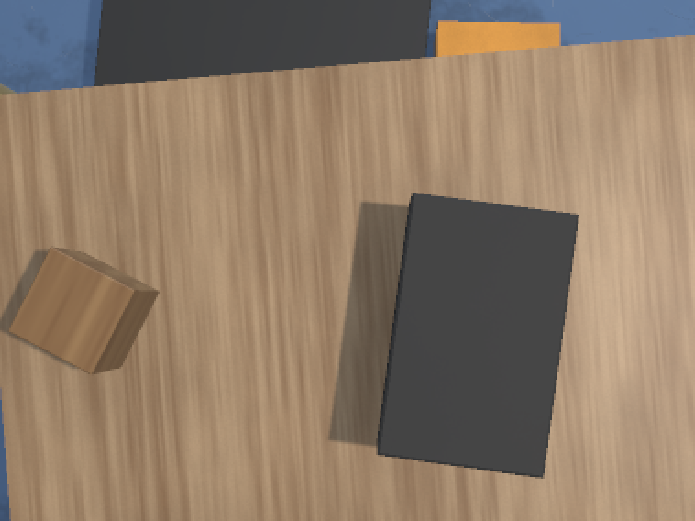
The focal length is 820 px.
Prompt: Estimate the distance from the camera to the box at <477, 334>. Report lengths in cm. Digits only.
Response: 22.8

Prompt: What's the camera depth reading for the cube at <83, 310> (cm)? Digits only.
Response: 23.9

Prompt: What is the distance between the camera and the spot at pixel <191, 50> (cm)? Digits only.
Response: 53.6

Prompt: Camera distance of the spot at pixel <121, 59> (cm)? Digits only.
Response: 53.7

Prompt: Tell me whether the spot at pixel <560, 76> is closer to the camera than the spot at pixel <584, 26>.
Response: Yes.

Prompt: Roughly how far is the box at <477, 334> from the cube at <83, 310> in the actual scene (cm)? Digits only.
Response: 11.3

